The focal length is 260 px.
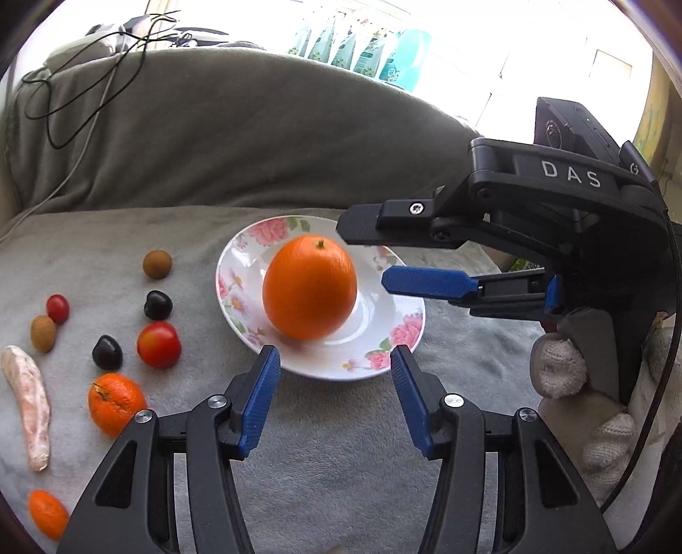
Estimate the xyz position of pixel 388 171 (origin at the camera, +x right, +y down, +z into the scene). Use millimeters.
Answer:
(78, -166, 359)

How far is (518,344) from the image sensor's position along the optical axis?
272 millimetres

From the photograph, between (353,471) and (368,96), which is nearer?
(353,471)

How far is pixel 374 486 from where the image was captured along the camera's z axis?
131 millimetres

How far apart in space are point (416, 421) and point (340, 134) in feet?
1.07

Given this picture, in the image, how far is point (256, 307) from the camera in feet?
0.64

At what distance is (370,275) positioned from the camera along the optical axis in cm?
26.4

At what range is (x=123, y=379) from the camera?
0.360 feet

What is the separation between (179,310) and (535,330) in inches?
17.82

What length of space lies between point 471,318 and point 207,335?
280 mm

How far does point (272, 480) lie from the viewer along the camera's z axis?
119 millimetres

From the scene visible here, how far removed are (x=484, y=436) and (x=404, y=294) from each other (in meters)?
0.11

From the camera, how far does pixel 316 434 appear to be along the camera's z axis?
14.9 cm

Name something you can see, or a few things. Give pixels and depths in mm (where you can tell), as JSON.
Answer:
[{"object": "grey blanket", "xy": [341, 469], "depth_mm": 135}, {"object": "large orange", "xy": [310, 288], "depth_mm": 146}, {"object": "longan", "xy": [157, 264], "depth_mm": 185}, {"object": "mandarin", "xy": [116, 404]}, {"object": "cherry tomato", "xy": [159, 344], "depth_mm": 138}, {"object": "dark fruit", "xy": [158, 305], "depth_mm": 163}]

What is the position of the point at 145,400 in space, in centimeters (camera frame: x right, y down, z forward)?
(-11.6, 7.2, 11.7)

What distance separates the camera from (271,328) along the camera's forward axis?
0.18 m

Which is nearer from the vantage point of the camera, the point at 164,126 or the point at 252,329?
the point at 252,329

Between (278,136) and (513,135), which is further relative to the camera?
(513,135)
